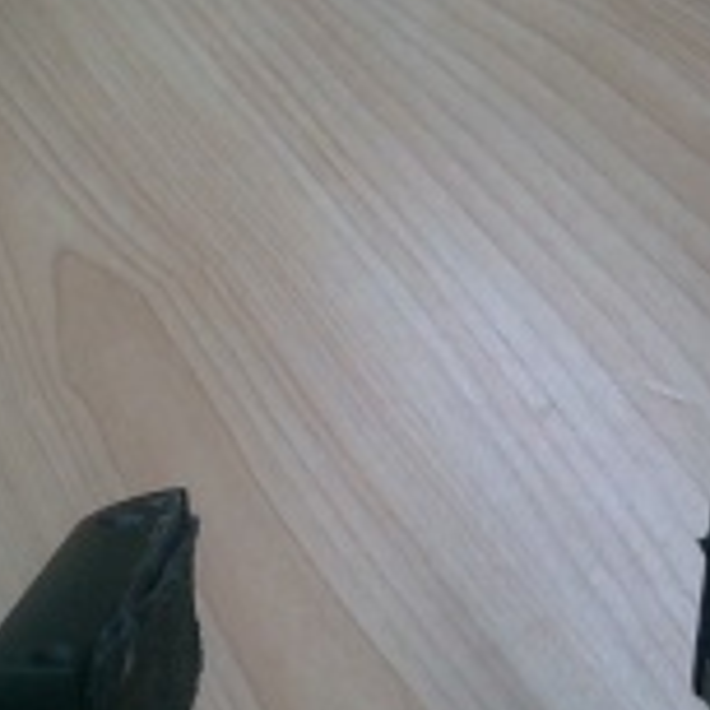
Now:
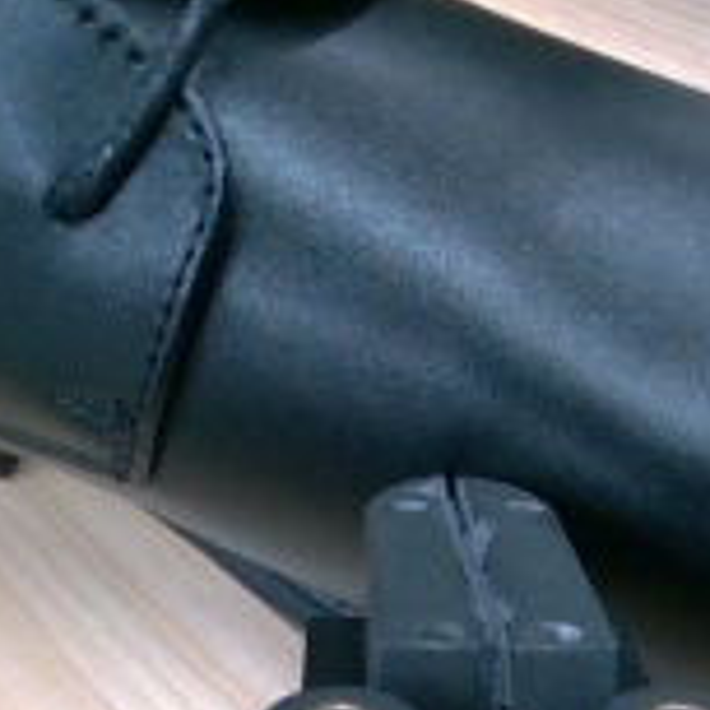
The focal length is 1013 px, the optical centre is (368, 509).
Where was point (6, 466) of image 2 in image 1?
hidden
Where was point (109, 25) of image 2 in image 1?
out of view
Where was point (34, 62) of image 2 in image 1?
out of view
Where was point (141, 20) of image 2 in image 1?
out of view
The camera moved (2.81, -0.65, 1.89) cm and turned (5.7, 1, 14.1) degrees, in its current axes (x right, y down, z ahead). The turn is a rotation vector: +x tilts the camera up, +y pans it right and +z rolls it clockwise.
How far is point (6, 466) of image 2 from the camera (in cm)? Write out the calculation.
Same point in image 1: hidden, so can't triangulate
Estimated depth ≈ 18.9 cm
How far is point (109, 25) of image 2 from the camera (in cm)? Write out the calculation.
Same point in image 1: out of view, so can't triangulate
Estimated depth ≈ 10.6 cm
